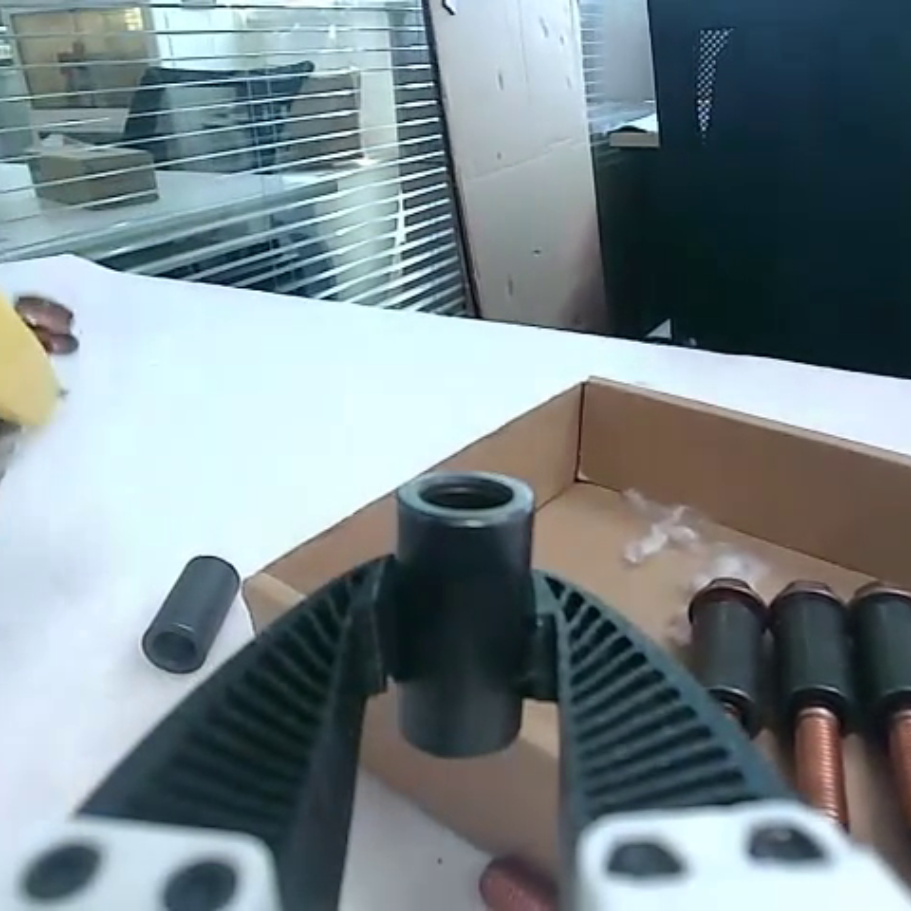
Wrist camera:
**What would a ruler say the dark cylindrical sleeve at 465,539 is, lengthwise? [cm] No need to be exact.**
Probably 4 cm.

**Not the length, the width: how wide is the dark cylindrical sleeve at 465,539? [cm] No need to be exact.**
I'd put it at 2 cm.

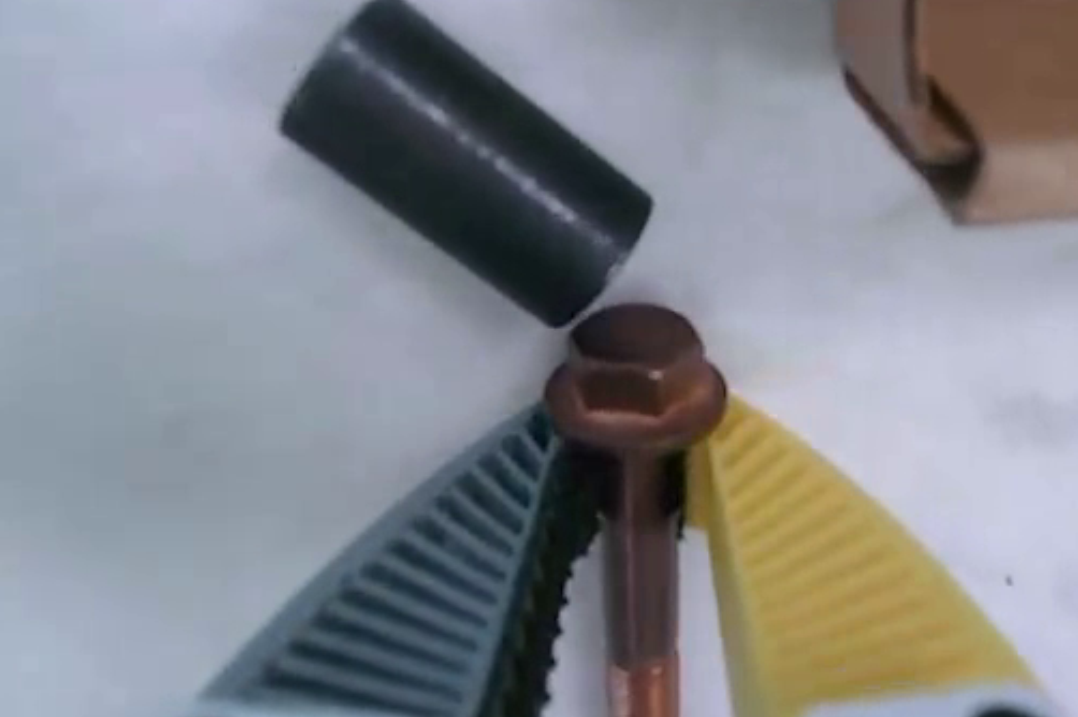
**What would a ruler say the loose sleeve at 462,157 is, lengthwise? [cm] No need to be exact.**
Probably 4 cm.

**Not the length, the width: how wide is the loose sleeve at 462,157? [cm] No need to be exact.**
I'd put it at 2 cm.

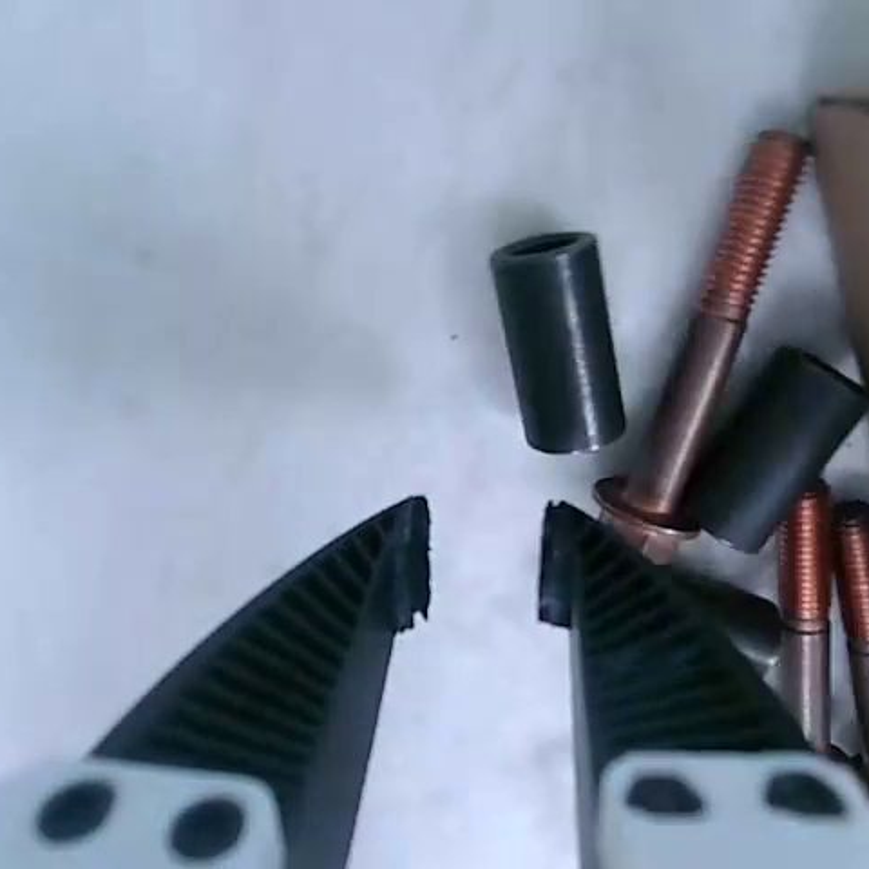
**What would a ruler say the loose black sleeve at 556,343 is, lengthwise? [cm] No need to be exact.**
Probably 4 cm.

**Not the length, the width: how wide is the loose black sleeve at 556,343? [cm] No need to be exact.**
I'd put it at 2 cm.

